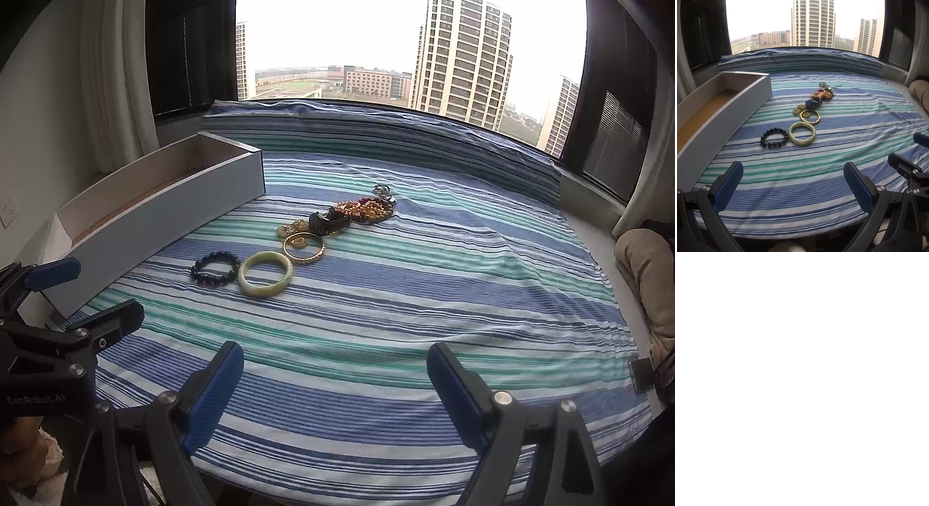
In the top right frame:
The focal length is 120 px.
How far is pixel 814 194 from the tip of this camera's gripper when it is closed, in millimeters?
155

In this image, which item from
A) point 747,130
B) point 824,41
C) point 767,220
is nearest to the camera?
point 767,220

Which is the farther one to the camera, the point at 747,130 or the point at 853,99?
the point at 853,99

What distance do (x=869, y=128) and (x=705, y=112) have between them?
26.32 inches

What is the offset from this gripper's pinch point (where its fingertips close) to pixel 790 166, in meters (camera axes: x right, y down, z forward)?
(-0.017, 0.060, 0.144)

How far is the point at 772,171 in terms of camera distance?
10.26 inches

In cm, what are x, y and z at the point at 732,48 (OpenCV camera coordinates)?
(-48.9, -57.0, 61.7)

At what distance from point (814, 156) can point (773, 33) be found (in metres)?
0.829

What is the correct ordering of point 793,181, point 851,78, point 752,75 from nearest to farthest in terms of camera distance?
point 793,181 → point 752,75 → point 851,78

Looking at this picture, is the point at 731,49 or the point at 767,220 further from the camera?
the point at 731,49

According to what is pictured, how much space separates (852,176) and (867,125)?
353 millimetres

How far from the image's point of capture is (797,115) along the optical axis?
0.400 meters

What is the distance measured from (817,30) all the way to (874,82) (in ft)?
1.806

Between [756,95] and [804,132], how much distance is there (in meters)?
0.207

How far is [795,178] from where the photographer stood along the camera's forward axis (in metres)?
0.253

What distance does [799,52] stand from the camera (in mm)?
623

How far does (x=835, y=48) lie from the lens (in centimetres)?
76.1

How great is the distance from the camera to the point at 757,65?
0.606 meters

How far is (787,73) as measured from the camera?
2.150ft

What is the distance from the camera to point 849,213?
0.195m

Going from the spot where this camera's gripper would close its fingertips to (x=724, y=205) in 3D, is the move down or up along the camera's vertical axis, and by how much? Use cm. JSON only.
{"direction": "down", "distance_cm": 2.1}

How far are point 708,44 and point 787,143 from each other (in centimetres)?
90.8

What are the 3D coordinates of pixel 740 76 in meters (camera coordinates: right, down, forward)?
(-0.269, -0.219, 0.440)

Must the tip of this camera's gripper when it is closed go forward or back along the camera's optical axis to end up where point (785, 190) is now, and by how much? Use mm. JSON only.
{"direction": "forward", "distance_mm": 103}

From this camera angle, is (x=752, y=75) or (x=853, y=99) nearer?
(x=752, y=75)

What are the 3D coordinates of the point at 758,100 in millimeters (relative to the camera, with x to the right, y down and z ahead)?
(-157, -93, 399)

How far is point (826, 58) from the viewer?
66.5cm
